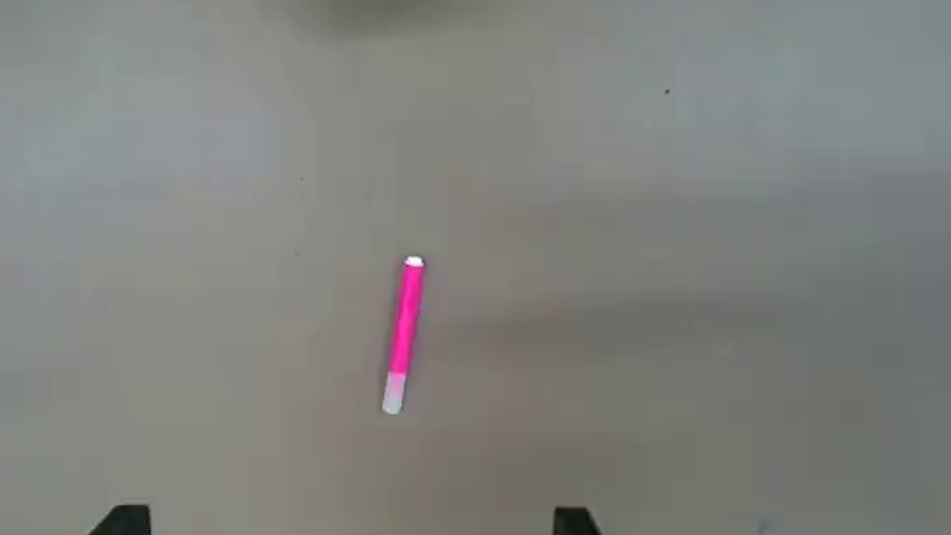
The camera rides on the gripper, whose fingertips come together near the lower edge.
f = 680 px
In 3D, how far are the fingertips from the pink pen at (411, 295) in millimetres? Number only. 403
